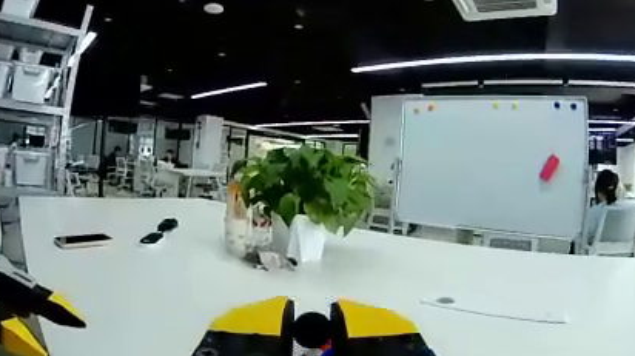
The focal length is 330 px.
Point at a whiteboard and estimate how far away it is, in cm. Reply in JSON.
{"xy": [472, 151], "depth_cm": 128.5}
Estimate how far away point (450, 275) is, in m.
0.711
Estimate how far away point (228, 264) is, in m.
0.737
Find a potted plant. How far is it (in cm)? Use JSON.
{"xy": [315, 190], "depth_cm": 75.6}
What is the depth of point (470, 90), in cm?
467.4
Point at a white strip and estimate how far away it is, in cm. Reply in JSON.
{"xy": [256, 85], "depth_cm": 541.3}
